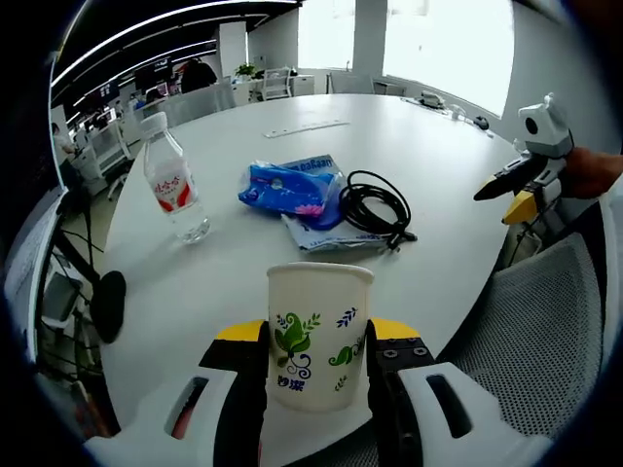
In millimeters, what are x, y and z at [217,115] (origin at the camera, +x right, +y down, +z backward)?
(-465, -538, -757)

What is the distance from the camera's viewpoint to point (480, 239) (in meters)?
0.264

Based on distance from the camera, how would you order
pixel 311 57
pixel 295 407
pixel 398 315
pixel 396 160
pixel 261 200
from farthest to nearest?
pixel 311 57 > pixel 396 160 > pixel 261 200 > pixel 398 315 > pixel 295 407

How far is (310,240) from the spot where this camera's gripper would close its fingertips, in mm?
119

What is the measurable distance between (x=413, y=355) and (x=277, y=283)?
0.238ft

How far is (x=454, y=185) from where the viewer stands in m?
0.379

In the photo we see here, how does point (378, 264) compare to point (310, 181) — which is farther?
point (310, 181)

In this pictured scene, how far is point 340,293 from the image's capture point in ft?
0.301

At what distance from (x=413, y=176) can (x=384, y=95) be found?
132.7 cm

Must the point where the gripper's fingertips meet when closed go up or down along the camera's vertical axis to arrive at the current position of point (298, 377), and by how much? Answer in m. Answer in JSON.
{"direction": "down", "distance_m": 0.020}

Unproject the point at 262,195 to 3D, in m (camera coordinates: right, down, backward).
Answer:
(-0.080, -0.052, -0.284)

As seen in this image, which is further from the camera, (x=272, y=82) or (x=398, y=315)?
(x=272, y=82)

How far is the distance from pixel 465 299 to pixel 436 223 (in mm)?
134

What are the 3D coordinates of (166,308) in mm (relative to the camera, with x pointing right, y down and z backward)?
(-173, 89, -176)

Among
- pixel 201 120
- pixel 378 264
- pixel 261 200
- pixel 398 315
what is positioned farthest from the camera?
pixel 201 120

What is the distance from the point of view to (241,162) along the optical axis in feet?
1.313

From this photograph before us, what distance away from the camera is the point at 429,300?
0.653ft

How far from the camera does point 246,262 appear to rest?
0.231 meters

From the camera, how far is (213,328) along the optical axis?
0.171 metres

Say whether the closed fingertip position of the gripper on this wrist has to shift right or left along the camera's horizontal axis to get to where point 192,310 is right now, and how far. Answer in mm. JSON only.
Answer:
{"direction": "left", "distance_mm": 134}

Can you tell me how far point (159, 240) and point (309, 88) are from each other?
3.626m

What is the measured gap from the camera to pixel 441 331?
0.172 m

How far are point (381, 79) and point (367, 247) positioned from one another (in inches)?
122.06

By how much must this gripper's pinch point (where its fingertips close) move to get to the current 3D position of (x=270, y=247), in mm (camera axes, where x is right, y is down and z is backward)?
(-56, -31, -123)

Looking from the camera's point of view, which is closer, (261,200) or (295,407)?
(295,407)

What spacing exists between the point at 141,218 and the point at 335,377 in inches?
15.81

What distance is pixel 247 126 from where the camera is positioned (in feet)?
1.924
